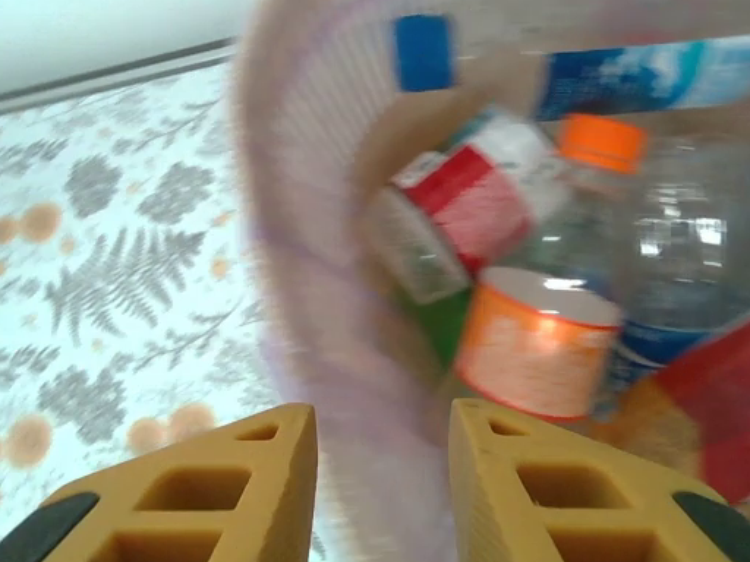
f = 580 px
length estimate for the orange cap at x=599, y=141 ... 3.2 centimeters
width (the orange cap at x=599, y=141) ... 1.9 centimeters
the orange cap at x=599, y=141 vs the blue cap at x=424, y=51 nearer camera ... The orange cap
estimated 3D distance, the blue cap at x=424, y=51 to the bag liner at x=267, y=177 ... 10.7 centimeters
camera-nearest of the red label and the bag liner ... The bag liner
